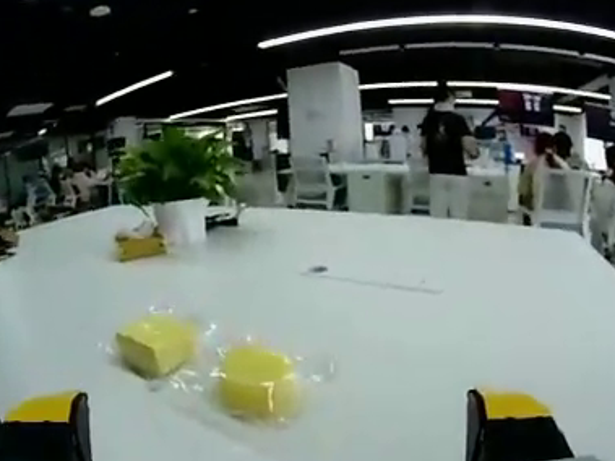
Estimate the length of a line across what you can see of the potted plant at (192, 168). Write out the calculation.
Physical size ≈ 27.4 cm
Opposite edges: (152, 209), (222, 139)
Apparent size = √((222 - 152)² + (209 - 139)²) = 99 px
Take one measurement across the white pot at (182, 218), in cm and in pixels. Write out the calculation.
Physical size ≈ 13.6 cm
Opposite edges: (156, 221), (205, 221)
Apparent size = 205 - 156 = 49 px
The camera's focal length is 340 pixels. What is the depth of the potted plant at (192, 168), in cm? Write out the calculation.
Depth = focal length × physical size / apparent size = 340 × 27.4 / 99 = 94.1 cm
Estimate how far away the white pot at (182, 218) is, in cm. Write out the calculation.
Depth = focal length × physical size / apparent size = 340 × 13.6 / 49 = 94.4 cm
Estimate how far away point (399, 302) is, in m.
0.516
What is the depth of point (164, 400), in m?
0.331
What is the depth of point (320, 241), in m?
0.898
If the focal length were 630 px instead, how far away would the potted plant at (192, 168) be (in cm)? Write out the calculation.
Depth = focal length × physical size / apparent size = 630 × 27.4 / 99 = 174.4 cm
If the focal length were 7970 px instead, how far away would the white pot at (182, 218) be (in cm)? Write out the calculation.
Depth = focal length × physical size / apparent size = 7970 × 13.6 / 49 = 2212.1 cm
